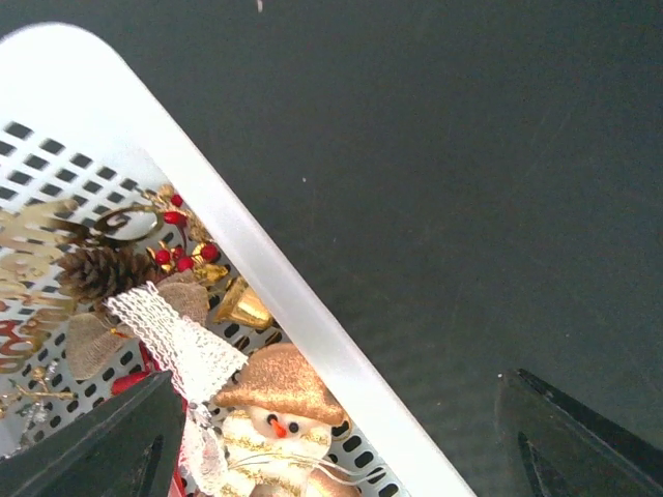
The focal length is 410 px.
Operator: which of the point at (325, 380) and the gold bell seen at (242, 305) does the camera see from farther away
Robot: gold bell seen at (242, 305)
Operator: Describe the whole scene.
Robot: A white plastic basket with a perforated pattern holds a collection of festive decorations, including a snowman figure with a brown hat, a pine cone, red berries and a gold bell. It sits on a dark surface that is otherwise mostly empty. Two black gripper fingers show at the bottom of the view.
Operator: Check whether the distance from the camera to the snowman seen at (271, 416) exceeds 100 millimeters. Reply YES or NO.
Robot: YES
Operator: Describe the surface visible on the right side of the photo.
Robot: It is a plain, dark, nearly black surface with a few small specks on it.
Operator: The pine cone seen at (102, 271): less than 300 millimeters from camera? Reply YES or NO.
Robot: YES
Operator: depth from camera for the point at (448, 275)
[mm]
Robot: 206
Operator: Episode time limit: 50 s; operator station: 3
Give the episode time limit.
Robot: 50 s
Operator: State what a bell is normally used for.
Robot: Making a ringing sound
